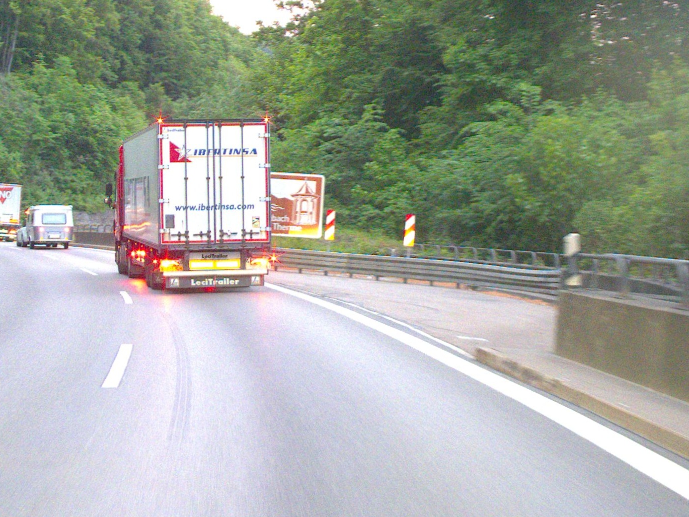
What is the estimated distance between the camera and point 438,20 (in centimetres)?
7718

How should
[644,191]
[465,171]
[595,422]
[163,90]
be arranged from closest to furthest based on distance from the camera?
1. [595,422]
2. [163,90]
3. [644,191]
4. [465,171]

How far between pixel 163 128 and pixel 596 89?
1251 inches

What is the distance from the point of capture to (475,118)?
7071 centimetres

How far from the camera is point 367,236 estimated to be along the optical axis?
69613 millimetres

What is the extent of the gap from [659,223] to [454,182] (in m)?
20.6

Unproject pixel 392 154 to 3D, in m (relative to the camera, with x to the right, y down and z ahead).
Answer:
(2.10, -4.53, 75.08)

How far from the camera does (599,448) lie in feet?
38.2

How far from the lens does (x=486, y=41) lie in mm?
73488

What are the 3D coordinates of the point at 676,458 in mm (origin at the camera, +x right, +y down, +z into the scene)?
(2158, 1287, 11126)

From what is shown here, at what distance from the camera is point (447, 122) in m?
72.9

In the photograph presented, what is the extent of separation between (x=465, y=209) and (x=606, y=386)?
4646cm

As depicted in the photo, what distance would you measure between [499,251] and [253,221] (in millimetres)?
24867

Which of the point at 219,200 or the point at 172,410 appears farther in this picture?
the point at 219,200

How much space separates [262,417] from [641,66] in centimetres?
5613

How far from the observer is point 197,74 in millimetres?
37083

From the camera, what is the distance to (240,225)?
123 ft

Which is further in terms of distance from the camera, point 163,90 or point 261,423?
point 163,90

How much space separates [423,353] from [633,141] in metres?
35.9

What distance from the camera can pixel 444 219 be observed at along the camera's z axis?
67.1 meters

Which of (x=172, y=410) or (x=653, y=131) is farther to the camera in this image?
(x=653, y=131)

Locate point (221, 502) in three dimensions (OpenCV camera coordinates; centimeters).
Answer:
(-69, 136, 954)

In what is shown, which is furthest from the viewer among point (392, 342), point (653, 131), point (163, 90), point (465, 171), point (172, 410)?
point (465, 171)
